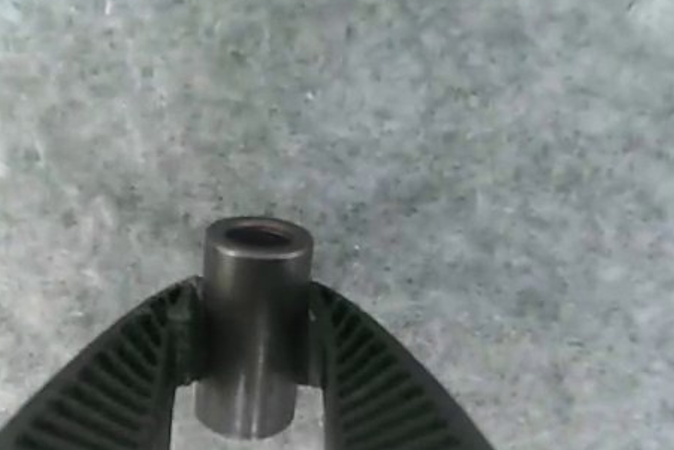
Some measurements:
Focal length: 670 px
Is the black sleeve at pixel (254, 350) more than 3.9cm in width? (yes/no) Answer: No
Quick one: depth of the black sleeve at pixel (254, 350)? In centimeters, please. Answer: 11.3
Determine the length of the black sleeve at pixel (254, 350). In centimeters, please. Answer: 3.8
